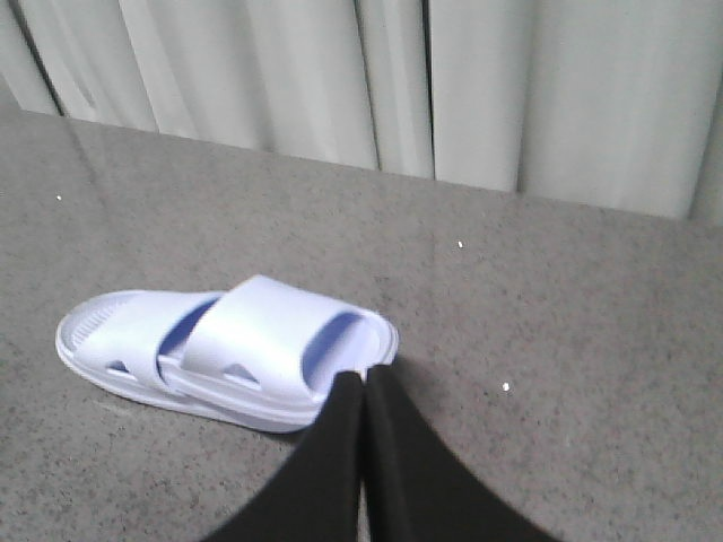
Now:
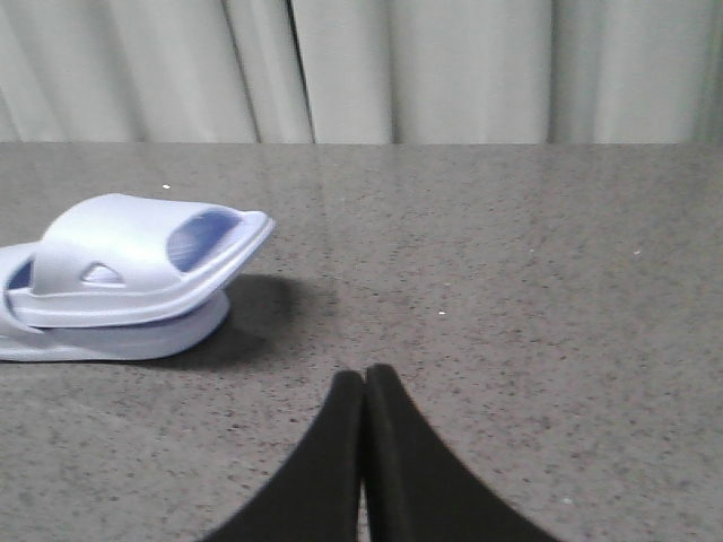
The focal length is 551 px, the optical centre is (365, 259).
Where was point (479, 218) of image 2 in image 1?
[601, 312]
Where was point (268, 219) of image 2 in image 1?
[393, 332]
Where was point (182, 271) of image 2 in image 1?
[311, 388]
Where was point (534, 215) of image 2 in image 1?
[663, 319]
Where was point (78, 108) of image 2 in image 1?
[213, 114]
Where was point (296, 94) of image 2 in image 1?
[422, 131]
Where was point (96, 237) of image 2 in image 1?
[242, 336]
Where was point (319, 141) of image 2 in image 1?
[439, 177]
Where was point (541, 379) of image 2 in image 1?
out of view
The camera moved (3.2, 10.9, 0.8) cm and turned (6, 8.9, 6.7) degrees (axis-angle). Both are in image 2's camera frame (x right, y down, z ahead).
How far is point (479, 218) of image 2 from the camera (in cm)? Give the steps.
In image 1: (601, 312)
Lens distortion: small
Without the rotation = (601, 312) rotated by (-6, -8.9, -6.7) degrees = (515, 345)
Parallax in y = 345 - 218 = 127 px
Pixels from centre = 345 - 259 = 86 px
Depth = (focal length × move down - pixels from centre × move ahead) / parallax = (551 × 10.9 - 86 × 0.8) / 127 = (6005.9 - 68.8) / 127 = 5937.1 / 127 = 46.7 cm
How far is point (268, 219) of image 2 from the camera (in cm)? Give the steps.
In image 1: (393, 332)
Lens distortion: small
Without the rotation = (393, 332) rotated by (-6, -8.9, -6.7) degrees = (319, 393)
Parallax in y = 393 - 219 = 174 px
Pixels from centre = 393 - 259 = 134 px
Depth = (focal length × move down - pixels from centre × move ahead) / parallax = (551 × 10.9 - 134 × 0.8) / 174 = (6005.9 - 107.2) / 174 = 5898.7 / 174 = 33.9 cm
